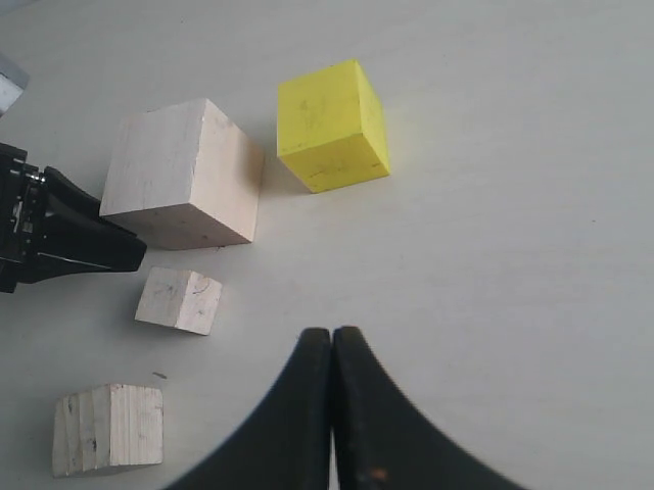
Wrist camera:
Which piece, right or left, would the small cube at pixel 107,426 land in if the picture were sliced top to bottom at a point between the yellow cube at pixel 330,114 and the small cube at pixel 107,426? Left.
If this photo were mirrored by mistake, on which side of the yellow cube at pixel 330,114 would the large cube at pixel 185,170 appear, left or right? Right.
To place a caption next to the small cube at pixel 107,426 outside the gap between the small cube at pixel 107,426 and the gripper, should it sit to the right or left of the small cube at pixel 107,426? Left.
